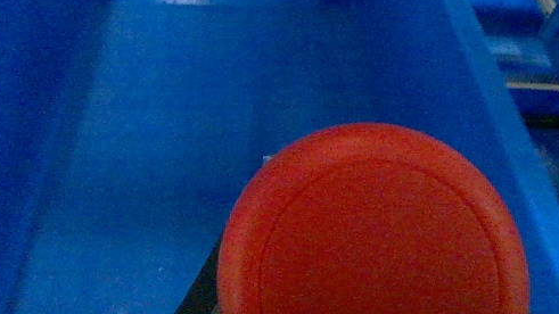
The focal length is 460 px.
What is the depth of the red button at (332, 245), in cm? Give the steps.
Physical size ≈ 4.3 cm
Opposite edges: (220, 245), (523, 245)
Size in pixels = 523 - 220 = 303 px
Depth = focal length * physical size / size in pixels = 460 * 4.3 / 303 = 6.5 cm
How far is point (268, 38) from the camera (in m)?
0.545
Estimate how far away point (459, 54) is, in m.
0.307
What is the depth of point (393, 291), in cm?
6.1
